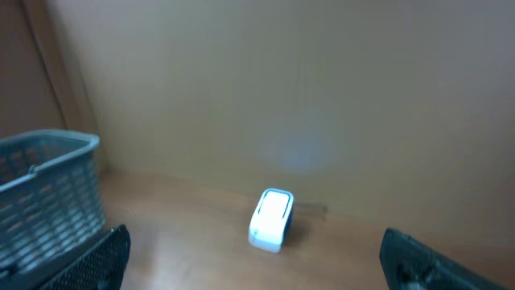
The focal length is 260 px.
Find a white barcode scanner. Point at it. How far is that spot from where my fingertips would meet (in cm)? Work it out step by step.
Where the fingertips would meet: pixel (254, 240), depth ≈ 9.5 cm
White barcode scanner: pixel (270, 221), depth ≈ 66.8 cm
Forward = object depth − fingertip depth = 66.8 − 9.5 = 57.3 cm
Right of the fingertips ≈ 4.0 cm
Down from the fingertips ≈ 16.2 cm
Distance = √(forward² + right² + down²) = √(57.3² + 4.0² + 16.2²) = 59.7 cm
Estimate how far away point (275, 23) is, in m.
0.61
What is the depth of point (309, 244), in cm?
67.9
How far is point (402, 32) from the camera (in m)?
0.52
